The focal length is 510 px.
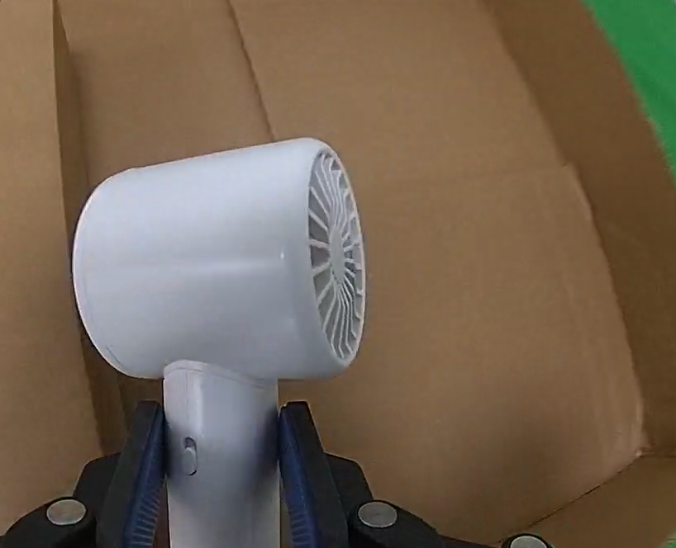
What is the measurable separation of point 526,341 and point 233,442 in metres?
0.181

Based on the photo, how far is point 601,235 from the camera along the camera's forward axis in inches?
9.66

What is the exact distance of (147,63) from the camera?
0.227m

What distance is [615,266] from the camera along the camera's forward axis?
0.785 feet

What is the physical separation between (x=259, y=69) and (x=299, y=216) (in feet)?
0.566

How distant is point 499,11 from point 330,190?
239 mm

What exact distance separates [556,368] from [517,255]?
61mm

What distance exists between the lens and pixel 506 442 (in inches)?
8.91

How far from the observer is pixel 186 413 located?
0.104m

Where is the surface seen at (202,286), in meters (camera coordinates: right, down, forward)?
(-0.026, 0.002, 0.096)

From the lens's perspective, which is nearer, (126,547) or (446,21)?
(126,547)

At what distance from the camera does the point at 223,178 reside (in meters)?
0.101

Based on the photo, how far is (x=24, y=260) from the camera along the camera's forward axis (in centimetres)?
13.0

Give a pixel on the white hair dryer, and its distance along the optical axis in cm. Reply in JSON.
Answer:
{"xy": [217, 257], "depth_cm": 9.5}

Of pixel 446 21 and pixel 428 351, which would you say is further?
pixel 446 21

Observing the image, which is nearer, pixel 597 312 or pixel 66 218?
pixel 66 218

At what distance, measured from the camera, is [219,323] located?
0.320 feet

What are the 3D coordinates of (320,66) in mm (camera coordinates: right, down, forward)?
(-6, -109, 252)
